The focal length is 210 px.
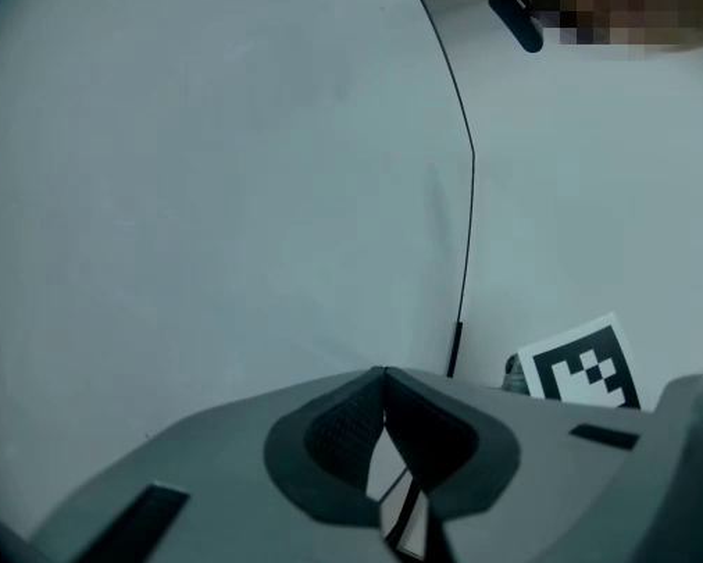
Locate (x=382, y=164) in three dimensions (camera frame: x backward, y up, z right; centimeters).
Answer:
(-15.8, 9.7, 2.4)

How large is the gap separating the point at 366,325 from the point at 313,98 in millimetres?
165

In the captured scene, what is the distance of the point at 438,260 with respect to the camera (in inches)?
12.71

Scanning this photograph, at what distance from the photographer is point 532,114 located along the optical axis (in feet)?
1.50

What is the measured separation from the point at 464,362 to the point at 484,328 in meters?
0.12

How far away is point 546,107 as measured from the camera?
0.42 m

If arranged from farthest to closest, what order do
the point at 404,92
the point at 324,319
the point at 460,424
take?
the point at 404,92 > the point at 324,319 > the point at 460,424

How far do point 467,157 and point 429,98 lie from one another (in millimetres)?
343

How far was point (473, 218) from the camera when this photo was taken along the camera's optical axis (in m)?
0.58

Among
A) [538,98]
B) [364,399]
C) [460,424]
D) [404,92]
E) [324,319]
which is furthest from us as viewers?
[538,98]

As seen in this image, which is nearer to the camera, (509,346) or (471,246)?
(509,346)

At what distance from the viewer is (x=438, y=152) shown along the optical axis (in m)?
0.27

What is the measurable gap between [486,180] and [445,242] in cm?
44.6

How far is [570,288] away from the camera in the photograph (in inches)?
15.15

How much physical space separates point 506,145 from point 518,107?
213 mm

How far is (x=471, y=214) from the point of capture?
576mm

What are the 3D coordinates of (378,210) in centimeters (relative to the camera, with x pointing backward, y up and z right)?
(-16.4, 5.8, 2.1)

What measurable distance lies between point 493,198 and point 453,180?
0.32 meters

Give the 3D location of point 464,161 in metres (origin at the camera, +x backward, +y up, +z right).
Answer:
(-0.449, 0.315, 0.293)

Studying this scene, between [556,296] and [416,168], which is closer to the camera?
[416,168]

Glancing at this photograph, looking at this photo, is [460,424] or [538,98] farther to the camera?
[538,98]

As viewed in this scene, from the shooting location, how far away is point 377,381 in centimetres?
10.2

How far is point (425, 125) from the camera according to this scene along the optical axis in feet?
0.72
